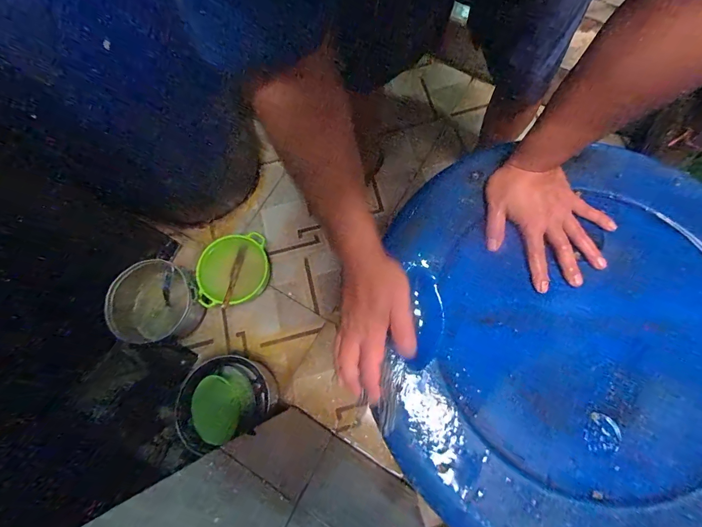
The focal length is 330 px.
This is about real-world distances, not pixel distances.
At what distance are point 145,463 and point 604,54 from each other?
122.9 centimetres

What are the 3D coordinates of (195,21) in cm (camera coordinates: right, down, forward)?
(-28.2, -44.0, 61.9)

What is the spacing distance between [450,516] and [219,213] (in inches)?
40.98

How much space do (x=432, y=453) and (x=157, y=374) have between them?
913 mm

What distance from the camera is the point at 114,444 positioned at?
2.943ft

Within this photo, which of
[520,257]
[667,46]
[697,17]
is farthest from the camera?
[520,257]

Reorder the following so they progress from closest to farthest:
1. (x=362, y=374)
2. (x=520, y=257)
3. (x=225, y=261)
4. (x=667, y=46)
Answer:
(x=667, y=46) < (x=362, y=374) < (x=520, y=257) < (x=225, y=261)

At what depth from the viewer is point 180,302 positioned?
1060 millimetres

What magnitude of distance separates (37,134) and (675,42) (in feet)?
2.84

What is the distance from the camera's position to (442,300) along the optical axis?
41.8 centimetres

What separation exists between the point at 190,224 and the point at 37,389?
53.3 centimetres

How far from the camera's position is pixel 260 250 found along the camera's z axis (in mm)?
1051

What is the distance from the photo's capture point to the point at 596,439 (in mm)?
354

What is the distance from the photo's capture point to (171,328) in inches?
41.20

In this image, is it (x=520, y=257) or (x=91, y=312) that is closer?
(x=520, y=257)

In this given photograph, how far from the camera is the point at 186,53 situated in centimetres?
66.4

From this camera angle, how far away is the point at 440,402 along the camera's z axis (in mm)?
376

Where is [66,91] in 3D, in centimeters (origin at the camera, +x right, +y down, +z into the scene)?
(-50.2, -30.3, 61.1)

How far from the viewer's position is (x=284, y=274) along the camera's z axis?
1081 mm

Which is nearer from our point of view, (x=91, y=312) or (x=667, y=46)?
(x=667, y=46)

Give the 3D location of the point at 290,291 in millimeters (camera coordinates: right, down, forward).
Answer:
(-190, 91, 1067)

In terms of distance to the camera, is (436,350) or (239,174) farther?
(239,174)

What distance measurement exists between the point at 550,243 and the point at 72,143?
85.9cm
